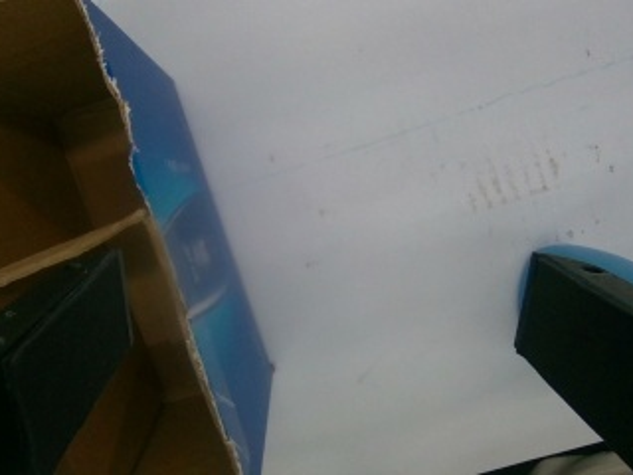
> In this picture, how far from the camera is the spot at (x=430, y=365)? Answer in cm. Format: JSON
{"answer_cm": 34.9}
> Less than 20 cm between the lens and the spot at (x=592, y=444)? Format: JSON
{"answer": false}
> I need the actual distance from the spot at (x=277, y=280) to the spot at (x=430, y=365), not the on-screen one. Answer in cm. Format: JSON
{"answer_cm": 13.9}
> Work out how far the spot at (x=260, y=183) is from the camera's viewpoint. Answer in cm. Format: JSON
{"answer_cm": 32.1}
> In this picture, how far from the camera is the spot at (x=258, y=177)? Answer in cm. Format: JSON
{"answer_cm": 32.1}
